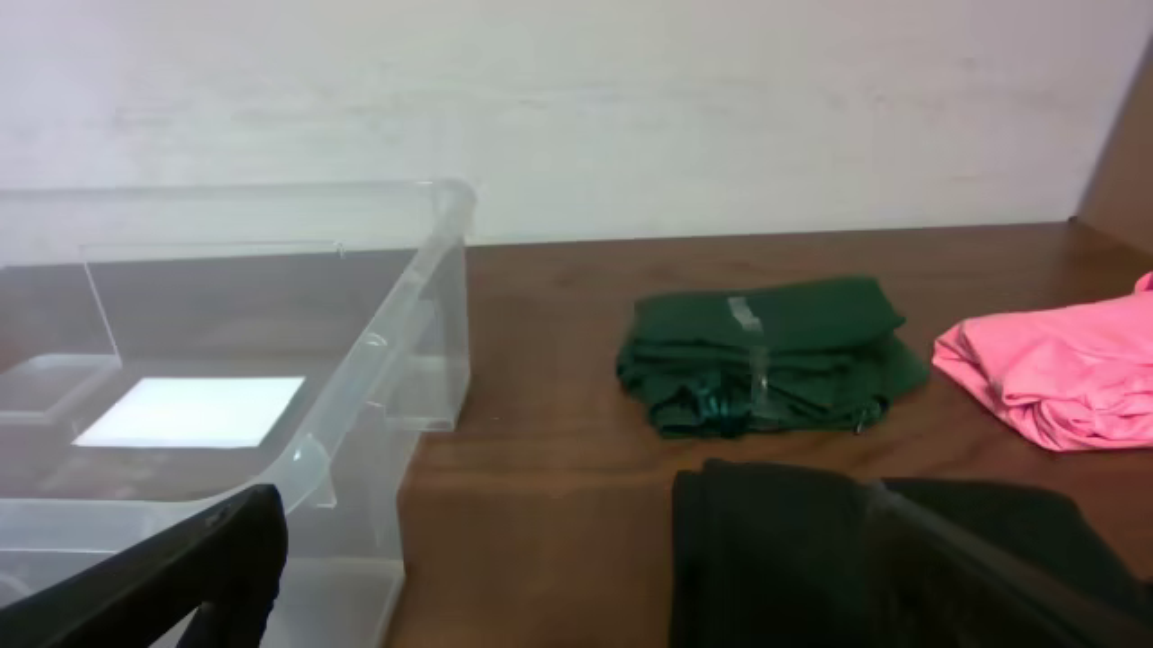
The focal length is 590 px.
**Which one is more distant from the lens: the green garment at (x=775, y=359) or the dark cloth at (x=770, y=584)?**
the green garment

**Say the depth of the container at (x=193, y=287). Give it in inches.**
16.5 inches

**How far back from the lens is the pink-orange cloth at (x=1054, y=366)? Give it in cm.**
33.7 centimeters

